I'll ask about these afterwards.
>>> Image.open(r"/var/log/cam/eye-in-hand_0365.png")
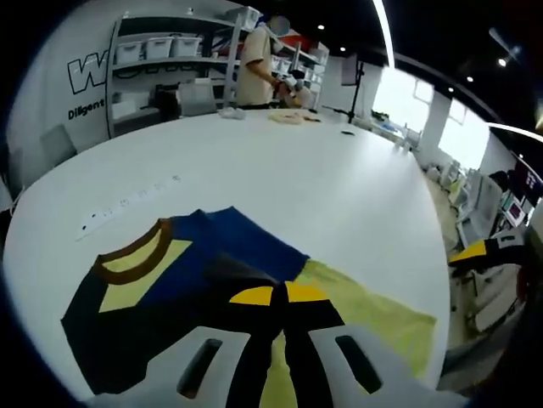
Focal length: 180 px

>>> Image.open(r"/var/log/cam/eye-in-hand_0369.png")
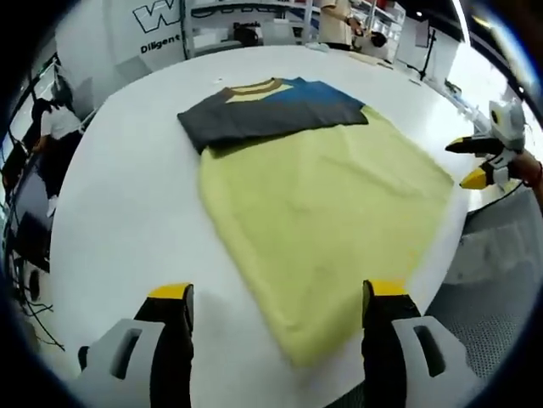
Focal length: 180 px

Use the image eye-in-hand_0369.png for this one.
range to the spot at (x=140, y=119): 11.0 inches.
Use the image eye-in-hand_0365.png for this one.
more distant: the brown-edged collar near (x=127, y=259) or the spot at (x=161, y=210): The spot at (x=161, y=210).
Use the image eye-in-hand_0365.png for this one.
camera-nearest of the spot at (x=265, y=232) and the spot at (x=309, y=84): The spot at (x=265, y=232).
